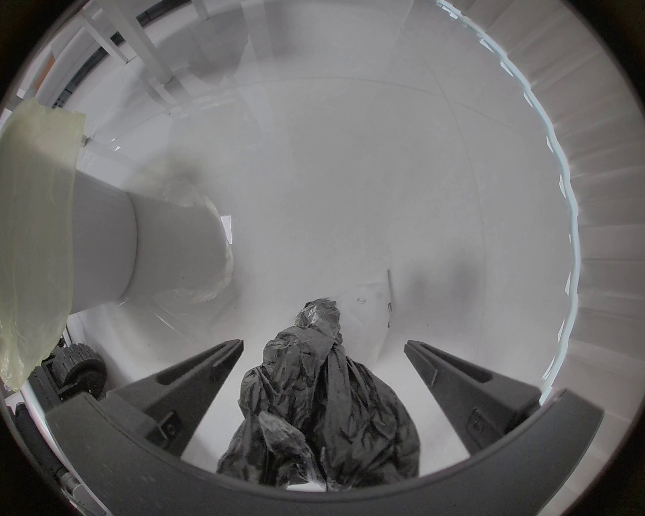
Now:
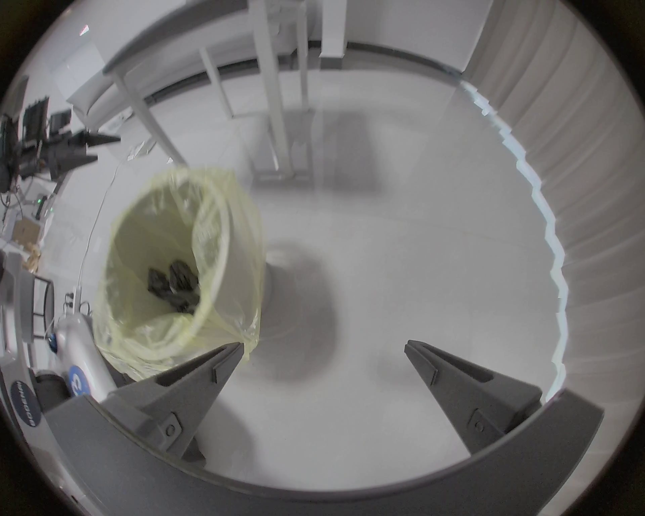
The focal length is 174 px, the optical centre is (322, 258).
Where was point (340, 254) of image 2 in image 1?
[217, 145]
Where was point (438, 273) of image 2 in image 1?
[411, 148]
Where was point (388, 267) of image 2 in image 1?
[307, 145]
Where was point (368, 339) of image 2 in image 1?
[286, 286]
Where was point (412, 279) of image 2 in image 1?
[360, 159]
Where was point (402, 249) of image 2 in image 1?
[333, 113]
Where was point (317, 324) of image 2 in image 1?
[195, 272]
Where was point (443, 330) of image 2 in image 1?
[436, 249]
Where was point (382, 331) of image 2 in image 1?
[313, 266]
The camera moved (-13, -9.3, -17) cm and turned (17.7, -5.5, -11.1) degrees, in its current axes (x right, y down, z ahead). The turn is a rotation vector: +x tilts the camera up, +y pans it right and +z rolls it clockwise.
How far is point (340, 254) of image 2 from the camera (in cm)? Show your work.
Same point in image 1: (217, 145)
Lens distortion: too large to triangulate
Estimated depth ~ 39.5 cm
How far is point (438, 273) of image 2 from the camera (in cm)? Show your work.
Same point in image 1: (411, 148)
Lens distortion: too large to triangulate
Estimated depth ~ 38.1 cm
